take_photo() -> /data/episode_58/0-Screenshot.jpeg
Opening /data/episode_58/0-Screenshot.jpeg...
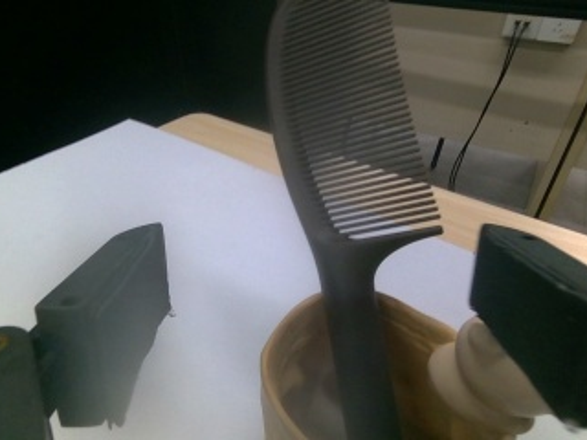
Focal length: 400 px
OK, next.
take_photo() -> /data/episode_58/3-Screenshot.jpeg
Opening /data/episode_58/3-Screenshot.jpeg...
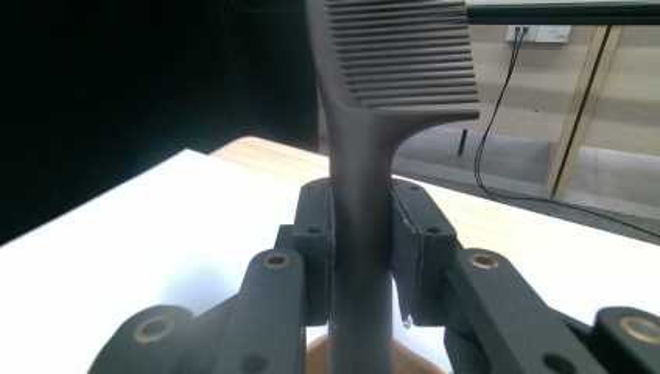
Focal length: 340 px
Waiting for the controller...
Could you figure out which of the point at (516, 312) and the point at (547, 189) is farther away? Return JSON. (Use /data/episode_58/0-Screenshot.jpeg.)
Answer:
{"result": "point at (547, 189)"}
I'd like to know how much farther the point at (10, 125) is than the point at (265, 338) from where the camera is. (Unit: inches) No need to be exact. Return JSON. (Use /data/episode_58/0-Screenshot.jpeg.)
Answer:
{"result_in": 25}
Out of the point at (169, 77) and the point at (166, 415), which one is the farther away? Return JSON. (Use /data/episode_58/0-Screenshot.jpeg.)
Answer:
{"result": "point at (169, 77)"}
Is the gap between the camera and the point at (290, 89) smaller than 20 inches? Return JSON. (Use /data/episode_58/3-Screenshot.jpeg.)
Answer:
{"result": false}
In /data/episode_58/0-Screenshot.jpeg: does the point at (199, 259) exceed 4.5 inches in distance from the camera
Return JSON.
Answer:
{"result": true}
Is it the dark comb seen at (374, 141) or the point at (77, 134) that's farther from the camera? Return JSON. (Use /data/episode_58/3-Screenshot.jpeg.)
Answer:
{"result": "point at (77, 134)"}
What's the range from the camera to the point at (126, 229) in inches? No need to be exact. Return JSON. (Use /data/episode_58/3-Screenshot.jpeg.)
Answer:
{"result_in": 13}
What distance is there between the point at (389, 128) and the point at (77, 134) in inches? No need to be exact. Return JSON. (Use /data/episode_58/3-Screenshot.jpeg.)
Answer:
{"result_in": 40}
